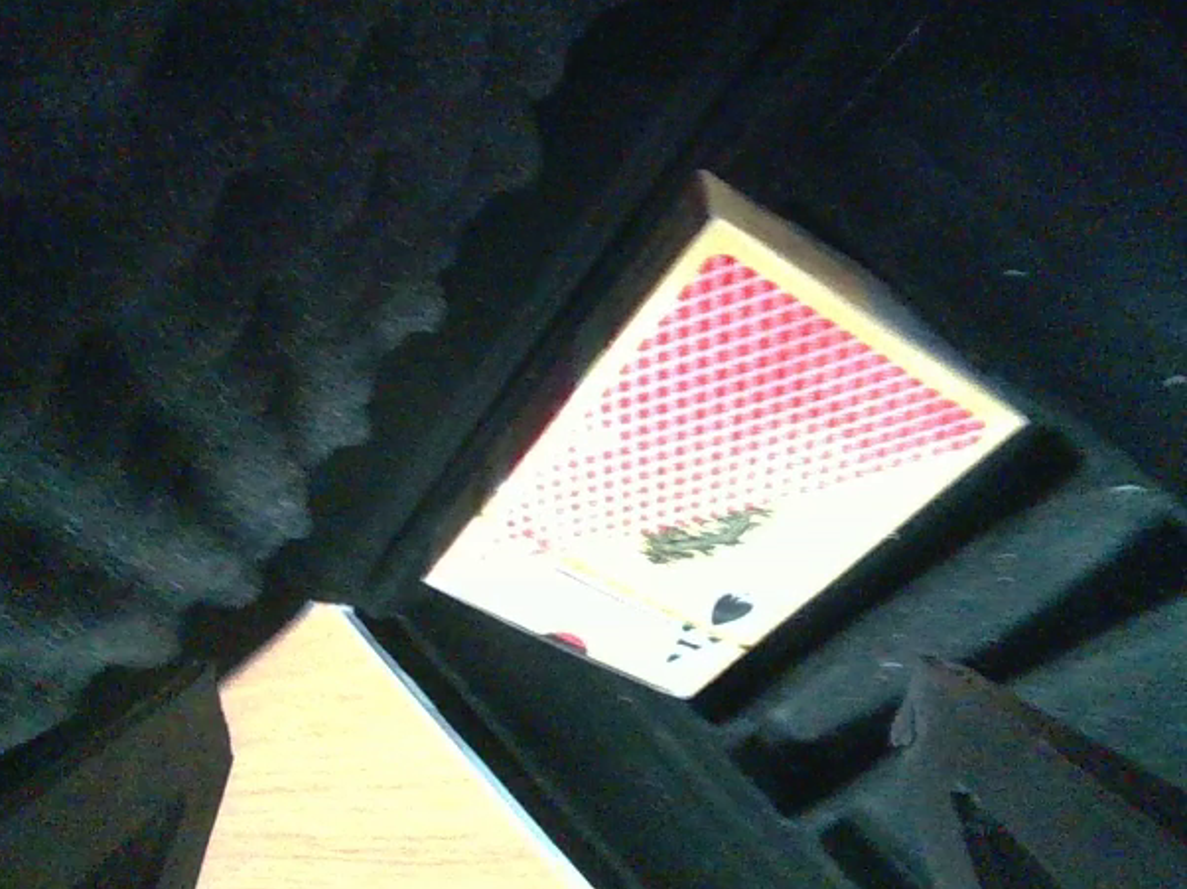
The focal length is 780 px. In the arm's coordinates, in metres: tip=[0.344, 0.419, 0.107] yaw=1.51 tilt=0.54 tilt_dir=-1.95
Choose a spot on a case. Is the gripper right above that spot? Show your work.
Case: at (576, 826)
Spot straight below the gripper: (714, 545)
Gap right in the picture ≈ -0.034 m
Gap up in the picture ≈ -0.089 m
Picture right, in the arm's axes = (cos(yaw), sin(yaw)) = (cos(1.51), sin(1.51)) = (0.061, 0.998)
Picture up, in the arm's axes = (-sin(yaw), cos(yaw)) = (-0.998, 0.061)
Move = gap right × picture right + gap up × picture up = -0.034 × (0.061, 0.998) + (-0.089) × (-0.998, 0.061) = (0.087, -0.039) m
Goal = tip + move = (0.344, 0.419) + (0.087, -0.039) = (0.431, 0.380) m
Length of the move = √(0.087² + (-0.039)²) = 0.095 m
Lined up (within 0.02 m)? 0.095 ≥ 0.02, so no
